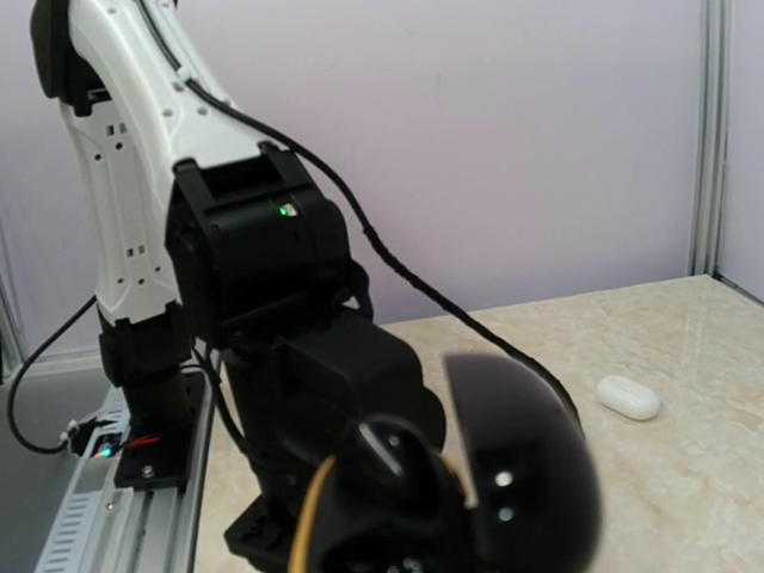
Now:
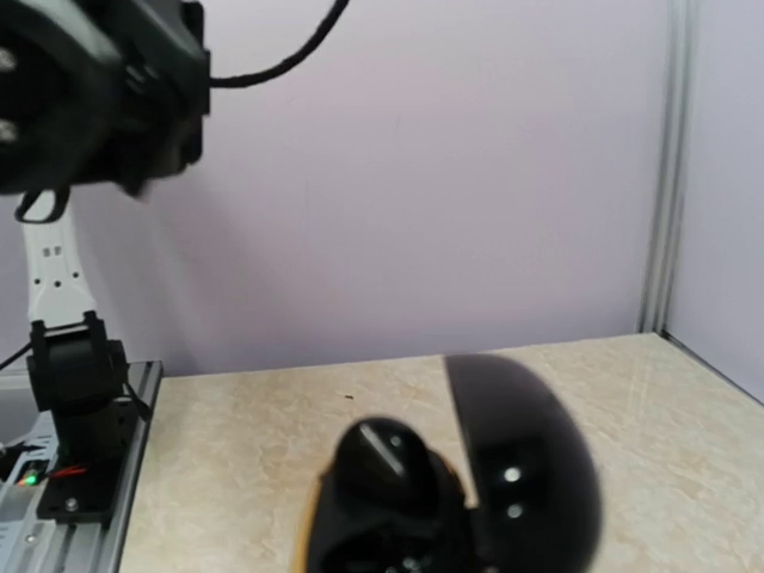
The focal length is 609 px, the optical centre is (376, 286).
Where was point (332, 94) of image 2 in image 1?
[369, 58]
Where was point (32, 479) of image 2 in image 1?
[107, 451]
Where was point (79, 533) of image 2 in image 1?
[157, 498]
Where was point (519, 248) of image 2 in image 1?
[566, 197]
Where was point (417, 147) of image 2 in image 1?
[457, 103]
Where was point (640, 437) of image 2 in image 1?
[698, 375]
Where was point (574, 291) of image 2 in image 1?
[624, 237]
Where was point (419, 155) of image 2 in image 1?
[460, 111]
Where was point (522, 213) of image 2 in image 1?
[566, 161]
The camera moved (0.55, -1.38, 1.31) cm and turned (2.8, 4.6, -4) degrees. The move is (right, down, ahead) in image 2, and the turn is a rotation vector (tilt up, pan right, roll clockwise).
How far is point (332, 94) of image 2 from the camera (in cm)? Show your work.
Same point in image 1: (369, 58)
Lens distortion: too large to triangulate
Estimated depth: about 72.0 cm
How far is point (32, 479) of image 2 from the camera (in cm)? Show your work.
Same point in image 1: (107, 451)
Lens distortion: too large to triangulate
Estimated depth: about 53.4 cm
